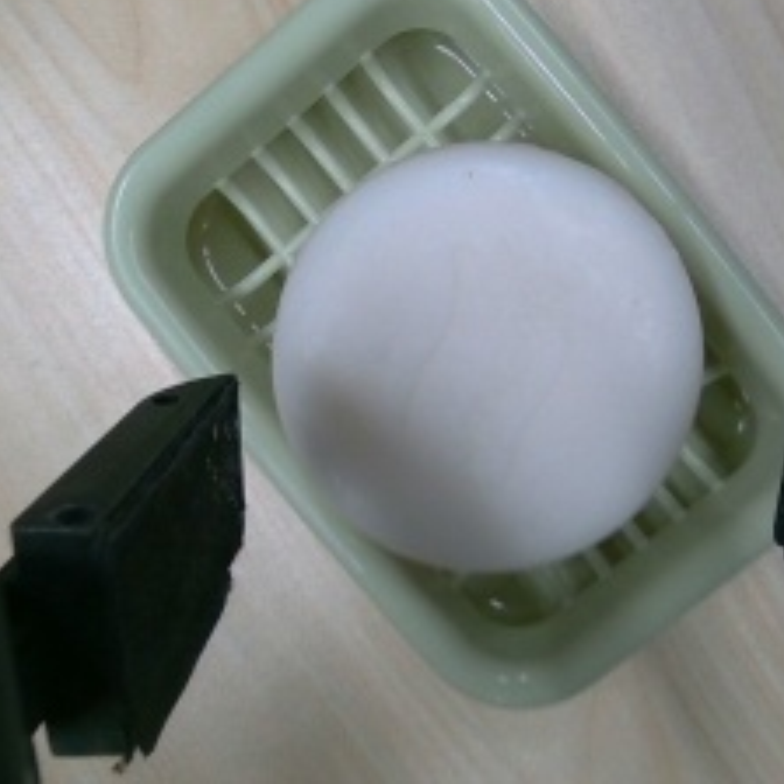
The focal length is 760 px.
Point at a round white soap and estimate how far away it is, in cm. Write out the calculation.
Position in the image: (488, 372)
Edges: (336, 203), (640, 507)
Span in the image = √((640 - 336)² + (507 - 203)²) = 430 px
True span ≈ 6.3 cm
Distance from the camera = focal length · true span / span in the image = 760 · 6.3 / 430 = 11.1 cm
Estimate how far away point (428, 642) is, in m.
0.14
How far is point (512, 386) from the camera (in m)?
0.11
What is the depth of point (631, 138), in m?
0.13
